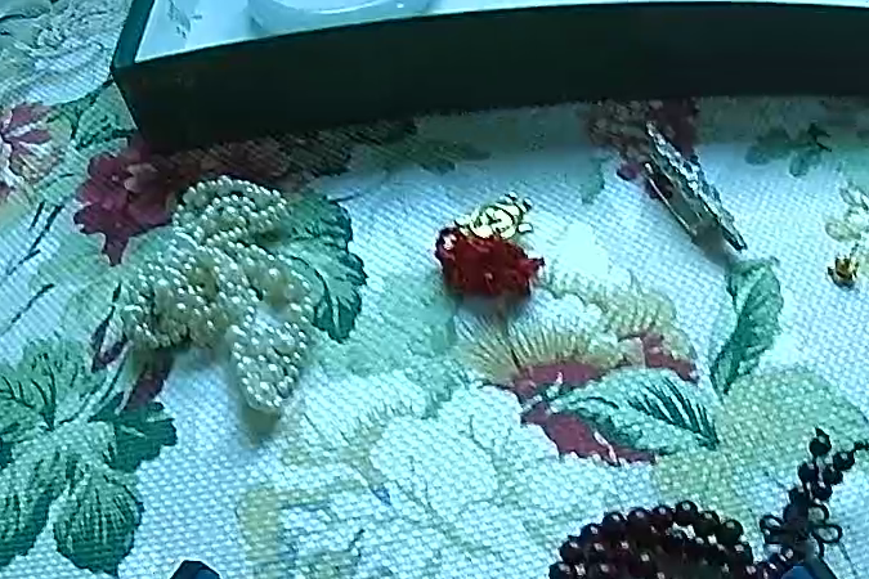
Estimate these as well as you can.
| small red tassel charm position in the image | (x=493, y=256) |
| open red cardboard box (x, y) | No open red cardboard box visible. |
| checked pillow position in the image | No checked pillow in view. |
